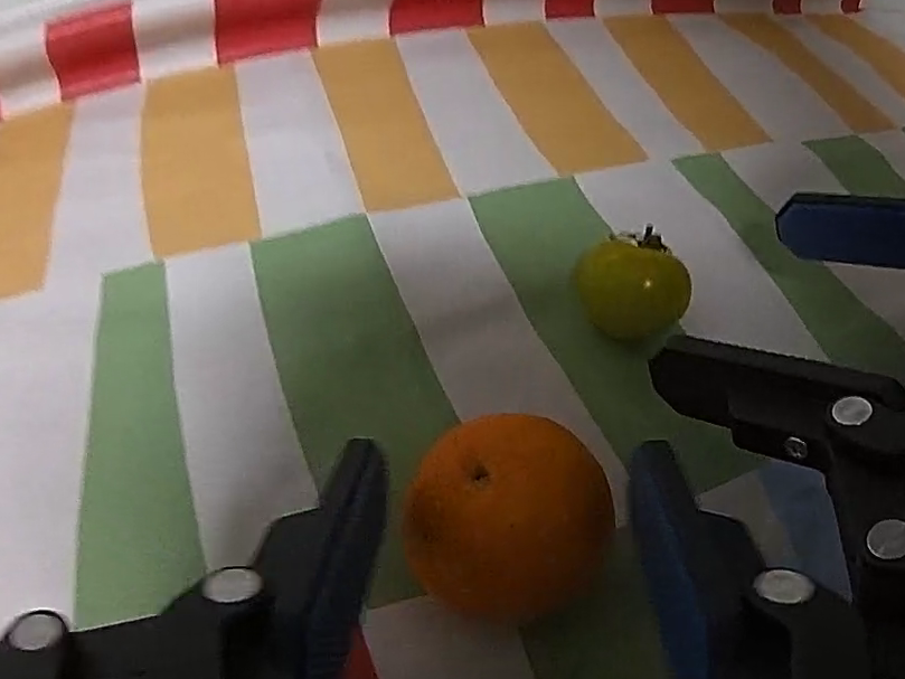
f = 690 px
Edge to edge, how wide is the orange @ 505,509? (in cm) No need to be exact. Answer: 4 cm
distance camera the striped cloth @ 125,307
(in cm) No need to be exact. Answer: 18 cm
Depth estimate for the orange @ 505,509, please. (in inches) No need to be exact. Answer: 5 in
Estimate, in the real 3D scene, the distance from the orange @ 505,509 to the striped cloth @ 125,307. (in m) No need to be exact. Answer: 0.13 m
